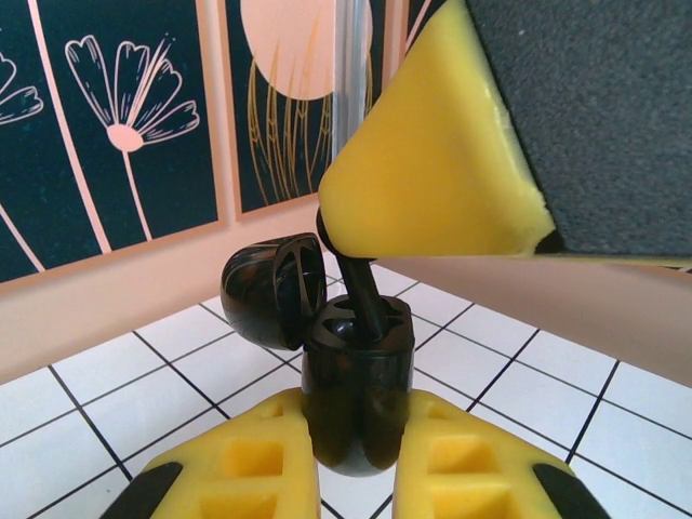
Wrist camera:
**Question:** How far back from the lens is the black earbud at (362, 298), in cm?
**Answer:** 7.4

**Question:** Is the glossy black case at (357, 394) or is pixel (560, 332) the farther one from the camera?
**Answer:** pixel (560, 332)

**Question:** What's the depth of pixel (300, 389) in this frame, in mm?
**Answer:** 85

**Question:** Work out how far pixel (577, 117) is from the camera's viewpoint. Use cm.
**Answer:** 4.9

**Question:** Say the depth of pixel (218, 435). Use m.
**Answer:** 0.069

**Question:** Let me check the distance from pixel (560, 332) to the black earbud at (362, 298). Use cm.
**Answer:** 65.9

